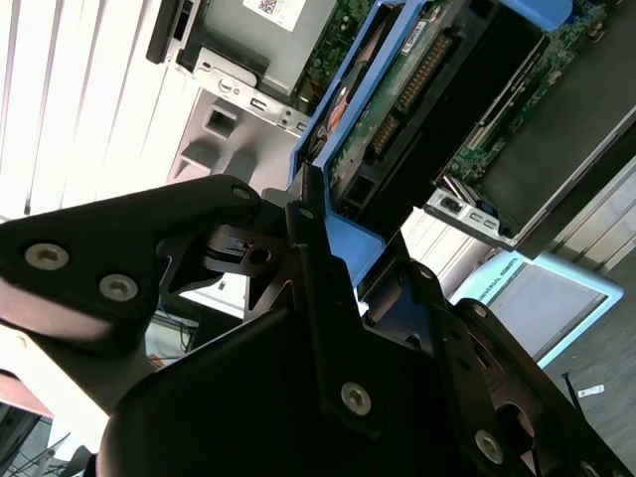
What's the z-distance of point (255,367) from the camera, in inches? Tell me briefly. The distance from the camera to point (255,367) is 2.8 in.
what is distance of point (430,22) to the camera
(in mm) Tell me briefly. From the viewpoint of this photo, point (430,22) is 122 mm away.
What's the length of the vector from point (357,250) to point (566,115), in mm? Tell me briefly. The 3D distance between point (357,250) and point (566,115) comes to 355 mm.
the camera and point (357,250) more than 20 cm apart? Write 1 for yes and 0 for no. 0
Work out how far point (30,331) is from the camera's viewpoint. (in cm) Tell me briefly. The depth of point (30,331) is 6.4 cm.
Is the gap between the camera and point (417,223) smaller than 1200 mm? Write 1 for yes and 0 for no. 1
